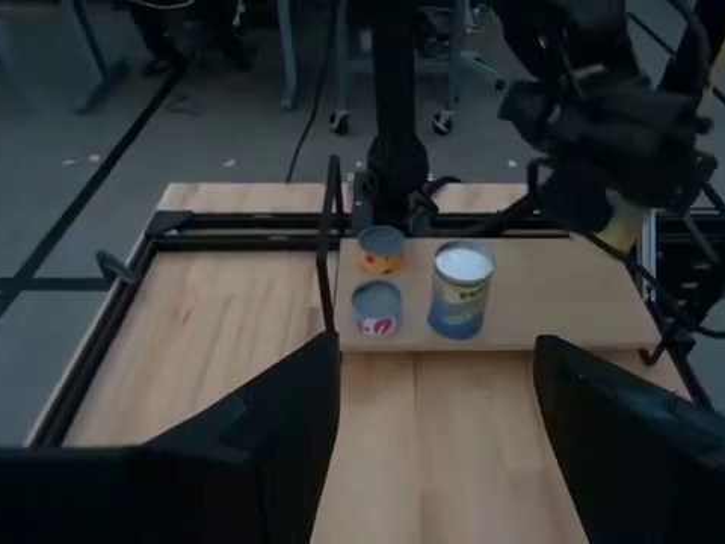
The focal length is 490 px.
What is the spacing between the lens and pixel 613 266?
66.0 centimetres

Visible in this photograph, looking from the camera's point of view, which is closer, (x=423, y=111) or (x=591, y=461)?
(x=591, y=461)

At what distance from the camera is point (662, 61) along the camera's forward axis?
328.9cm

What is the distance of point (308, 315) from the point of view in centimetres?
67.7

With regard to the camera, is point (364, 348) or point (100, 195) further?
point (100, 195)

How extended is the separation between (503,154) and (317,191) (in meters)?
1.96

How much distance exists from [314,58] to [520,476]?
133.47 inches

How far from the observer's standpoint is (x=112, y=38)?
3715 mm

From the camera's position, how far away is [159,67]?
11.203ft

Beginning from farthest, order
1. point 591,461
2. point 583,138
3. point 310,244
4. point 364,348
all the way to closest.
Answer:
1. point 310,244
2. point 364,348
3. point 583,138
4. point 591,461

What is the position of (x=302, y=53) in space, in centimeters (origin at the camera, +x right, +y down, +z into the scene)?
(-39.9, -148.3, 337.0)

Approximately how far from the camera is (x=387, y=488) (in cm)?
49.9

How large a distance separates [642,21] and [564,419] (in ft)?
15.48

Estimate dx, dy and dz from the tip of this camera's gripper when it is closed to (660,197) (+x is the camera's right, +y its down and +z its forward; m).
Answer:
(0.201, -0.076, 0.235)

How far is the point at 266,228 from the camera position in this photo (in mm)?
805

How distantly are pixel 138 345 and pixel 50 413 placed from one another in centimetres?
11.9

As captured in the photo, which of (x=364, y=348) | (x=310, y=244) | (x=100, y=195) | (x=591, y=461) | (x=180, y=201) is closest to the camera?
(x=591, y=461)

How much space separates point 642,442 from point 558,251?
67.2 centimetres

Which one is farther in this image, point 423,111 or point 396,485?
point 423,111

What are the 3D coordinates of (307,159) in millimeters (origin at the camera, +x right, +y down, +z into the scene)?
(-284, -590, 2606)

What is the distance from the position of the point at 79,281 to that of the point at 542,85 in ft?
6.74

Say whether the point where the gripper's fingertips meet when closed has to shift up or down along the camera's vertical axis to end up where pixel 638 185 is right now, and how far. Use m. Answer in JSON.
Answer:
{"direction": "up", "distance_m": 0.082}

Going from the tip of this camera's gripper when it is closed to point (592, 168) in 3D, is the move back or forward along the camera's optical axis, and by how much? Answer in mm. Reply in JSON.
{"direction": "forward", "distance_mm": 250}

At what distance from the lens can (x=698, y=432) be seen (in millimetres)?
60

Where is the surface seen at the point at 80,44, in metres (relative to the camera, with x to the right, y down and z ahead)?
(-1.719, -1.394, 3.139)

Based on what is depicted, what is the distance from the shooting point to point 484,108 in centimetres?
298.5

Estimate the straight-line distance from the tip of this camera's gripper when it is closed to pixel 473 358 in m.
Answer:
0.53
